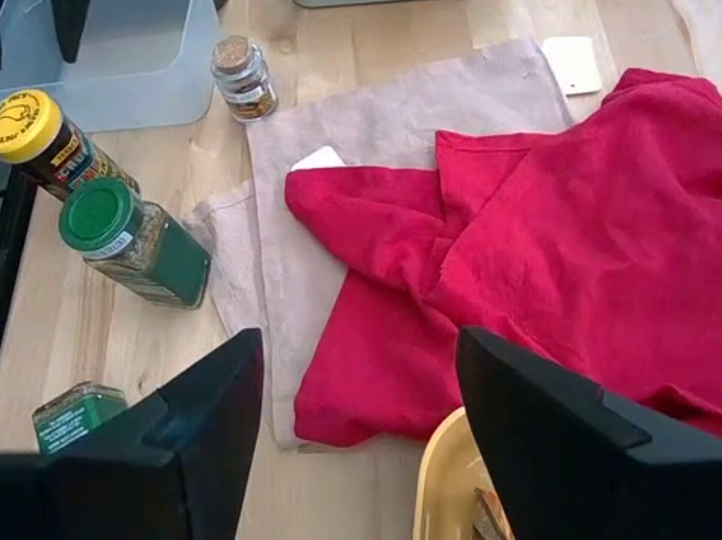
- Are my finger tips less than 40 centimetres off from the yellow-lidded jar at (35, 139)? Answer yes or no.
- Yes
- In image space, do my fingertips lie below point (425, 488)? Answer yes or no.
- No.
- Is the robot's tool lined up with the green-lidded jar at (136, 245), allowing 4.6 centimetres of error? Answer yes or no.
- No
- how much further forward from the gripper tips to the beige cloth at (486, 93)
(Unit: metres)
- Close to 0.287 metres.
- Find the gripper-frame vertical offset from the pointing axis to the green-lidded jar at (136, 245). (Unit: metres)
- It's 0.028 metres down.
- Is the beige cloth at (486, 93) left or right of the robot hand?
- That's right.
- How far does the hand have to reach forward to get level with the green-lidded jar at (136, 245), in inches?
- About 6.4 inches along the axis.
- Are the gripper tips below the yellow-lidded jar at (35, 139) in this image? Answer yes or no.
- Yes.
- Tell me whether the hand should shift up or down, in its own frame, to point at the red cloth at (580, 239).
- Go down.
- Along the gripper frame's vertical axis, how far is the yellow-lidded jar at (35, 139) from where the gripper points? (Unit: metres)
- Move 0.024 metres up.
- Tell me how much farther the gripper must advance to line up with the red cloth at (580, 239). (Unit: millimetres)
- 185 millimetres from the fingertips.
